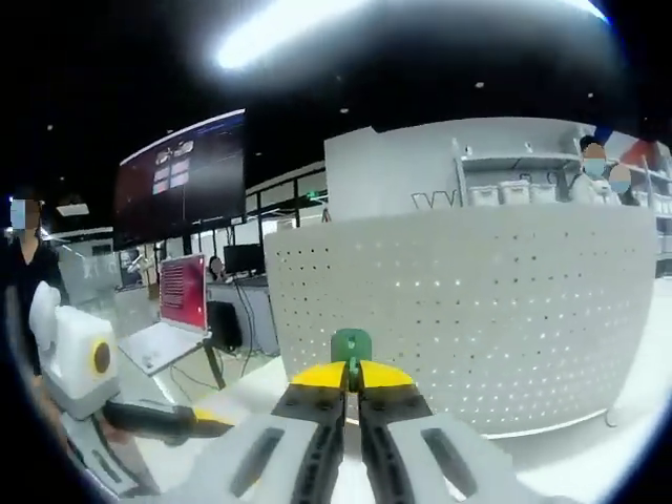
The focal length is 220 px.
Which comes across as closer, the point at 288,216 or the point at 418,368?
the point at 418,368

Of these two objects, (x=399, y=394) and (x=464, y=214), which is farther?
(x=464, y=214)

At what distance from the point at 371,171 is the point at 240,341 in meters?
2.66

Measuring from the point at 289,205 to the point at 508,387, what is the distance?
437.5cm

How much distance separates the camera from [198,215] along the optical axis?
497mm

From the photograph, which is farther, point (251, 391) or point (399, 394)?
point (251, 391)

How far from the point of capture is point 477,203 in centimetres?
177.3

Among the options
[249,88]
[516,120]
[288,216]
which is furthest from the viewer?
[288,216]

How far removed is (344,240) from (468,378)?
26.9cm

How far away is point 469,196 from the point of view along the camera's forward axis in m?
1.85

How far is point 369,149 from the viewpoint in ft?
8.84

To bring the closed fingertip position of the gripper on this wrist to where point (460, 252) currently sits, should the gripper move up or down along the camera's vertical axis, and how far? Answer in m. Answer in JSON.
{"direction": "up", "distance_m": 0.062}

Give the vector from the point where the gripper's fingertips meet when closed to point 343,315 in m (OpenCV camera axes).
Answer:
(-0.019, 0.032, 0.199)

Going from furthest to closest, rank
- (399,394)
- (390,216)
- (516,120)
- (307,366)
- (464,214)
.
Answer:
(516,120) → (307,366) → (390,216) → (464,214) → (399,394)

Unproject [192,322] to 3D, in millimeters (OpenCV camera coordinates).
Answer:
(-490, 204, 547)

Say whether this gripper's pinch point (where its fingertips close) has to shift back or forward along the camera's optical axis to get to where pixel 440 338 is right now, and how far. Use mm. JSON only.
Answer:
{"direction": "forward", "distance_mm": 136}

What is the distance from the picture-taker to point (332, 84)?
184.1 cm

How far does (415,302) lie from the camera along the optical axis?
275mm

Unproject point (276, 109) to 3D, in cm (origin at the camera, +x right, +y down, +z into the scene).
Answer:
(-87.5, -178.5, 213.7)

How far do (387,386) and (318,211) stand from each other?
3969 millimetres

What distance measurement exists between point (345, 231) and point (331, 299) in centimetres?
10.6

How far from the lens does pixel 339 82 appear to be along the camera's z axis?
1.82 meters

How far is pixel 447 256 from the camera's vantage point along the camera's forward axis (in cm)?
25.0

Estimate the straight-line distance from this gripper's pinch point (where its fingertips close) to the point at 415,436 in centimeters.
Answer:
8.3

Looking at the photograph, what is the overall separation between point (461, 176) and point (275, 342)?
8.280 feet

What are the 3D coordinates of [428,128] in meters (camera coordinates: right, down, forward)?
(1.049, -1.703, 2.434)

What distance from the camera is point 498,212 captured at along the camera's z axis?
0.706ft
